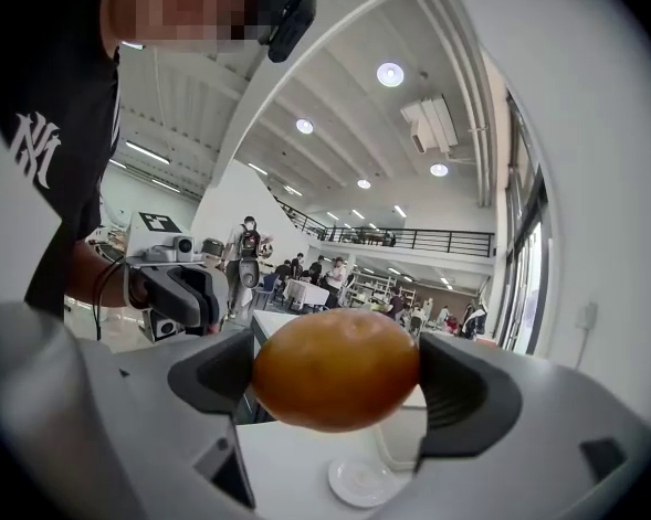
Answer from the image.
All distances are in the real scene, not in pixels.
direct distance the spot at column 311, row 113–the spot at column 438, row 225:
17.8 ft
the spot at column 438, row 225 depth estimate:
16.1 ft
depth at the spot at column 361, row 373:
0.3 ft
the spot at column 250, row 202 depth (from camera):
14.8 ft
range to the spot at column 442, row 127:
9.2 ft
